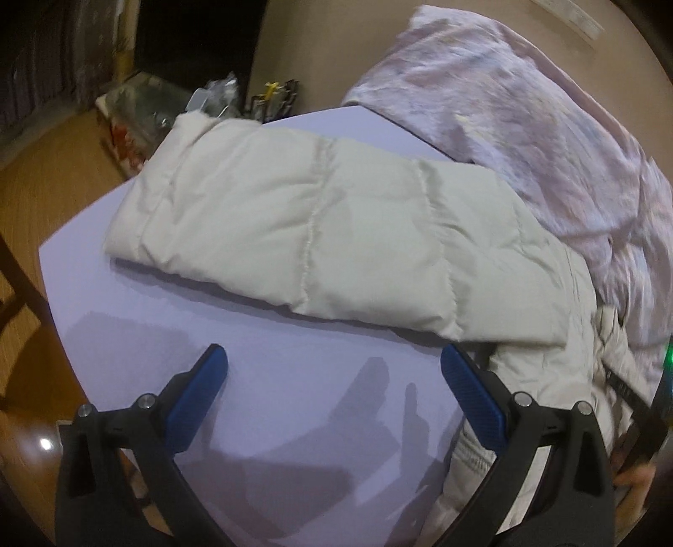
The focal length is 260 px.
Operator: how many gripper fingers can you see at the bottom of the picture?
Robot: two
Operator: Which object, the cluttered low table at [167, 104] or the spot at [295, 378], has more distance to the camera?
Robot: The cluttered low table.
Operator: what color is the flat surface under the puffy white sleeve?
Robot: pale lavender
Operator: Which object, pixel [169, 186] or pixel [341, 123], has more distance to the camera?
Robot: Pixel [341, 123].
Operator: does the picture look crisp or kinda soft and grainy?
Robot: kinda soft and grainy
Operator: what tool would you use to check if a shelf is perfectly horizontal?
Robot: a spirit level
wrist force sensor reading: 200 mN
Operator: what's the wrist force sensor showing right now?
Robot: 200 mN
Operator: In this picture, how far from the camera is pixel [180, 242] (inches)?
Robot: 4.5 inches.
